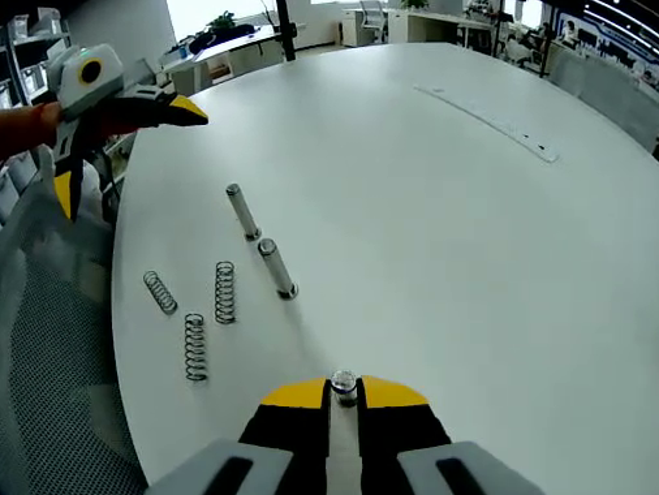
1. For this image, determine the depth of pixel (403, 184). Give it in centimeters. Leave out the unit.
27.9
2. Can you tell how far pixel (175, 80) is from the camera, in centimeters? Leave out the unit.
188.1
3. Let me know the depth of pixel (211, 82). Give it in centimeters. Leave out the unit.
207.4
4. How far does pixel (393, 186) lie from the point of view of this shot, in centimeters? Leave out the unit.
27.8
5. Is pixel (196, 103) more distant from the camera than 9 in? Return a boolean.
True
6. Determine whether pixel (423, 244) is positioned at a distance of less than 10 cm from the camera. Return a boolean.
False
